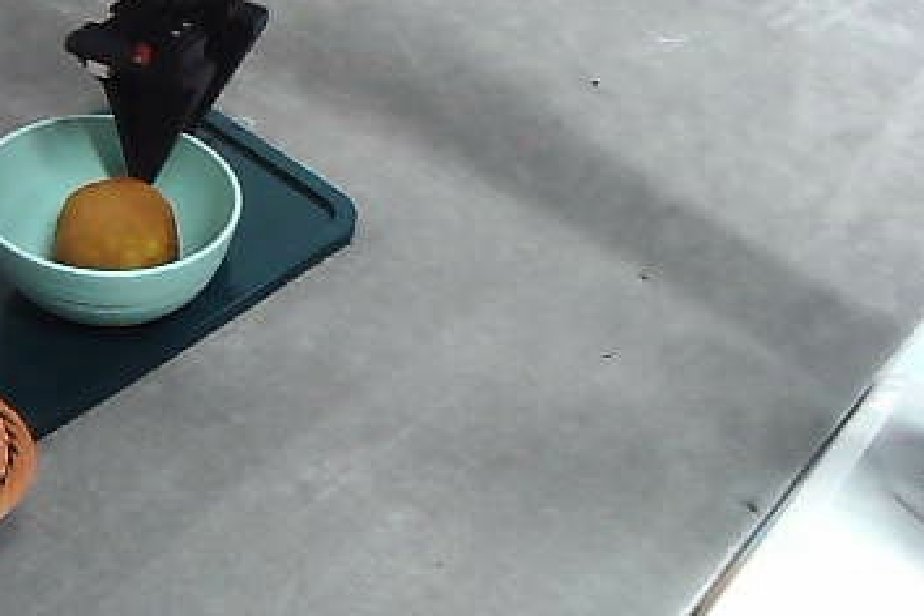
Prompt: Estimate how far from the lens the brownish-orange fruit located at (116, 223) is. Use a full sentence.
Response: From where the picture was taken, the brownish-orange fruit located at (116, 223) is about 53.9 cm away.

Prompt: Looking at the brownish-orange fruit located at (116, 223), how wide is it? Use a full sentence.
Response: Side to side, the width of the brownish-orange fruit located at (116, 223) is about 5.3 cm.

